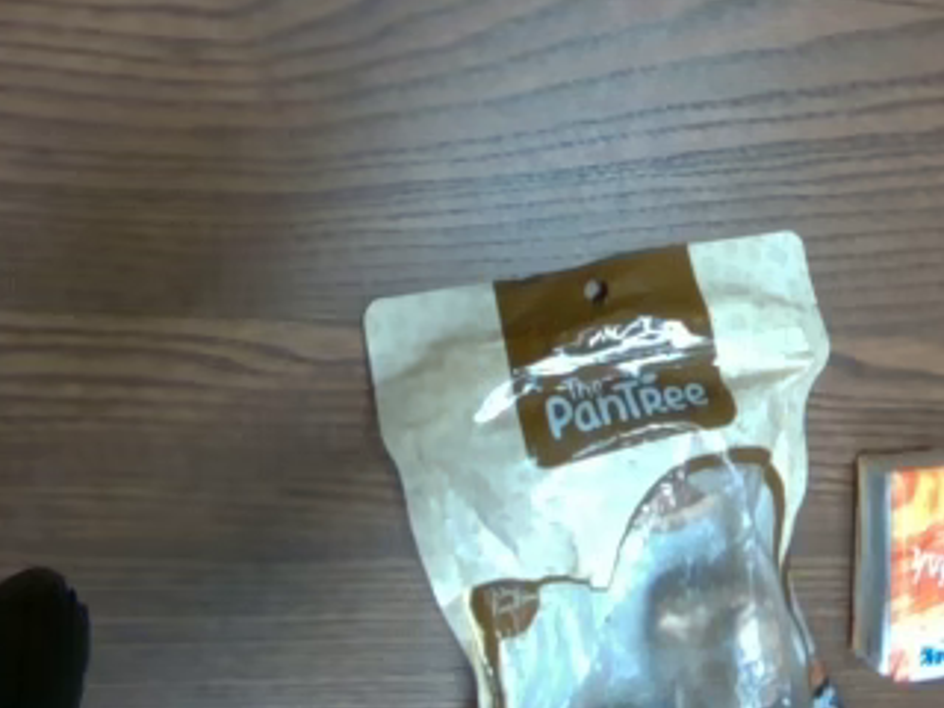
What's the fingertip-to-target distance if the target is the packet at (x=936, y=514)? Answer in centimeters.
Answer:
27.2
What is the fingertip distance to the beige PanTree pouch at (x=588, y=387)? Answer in centimeters.
Answer:
21.2
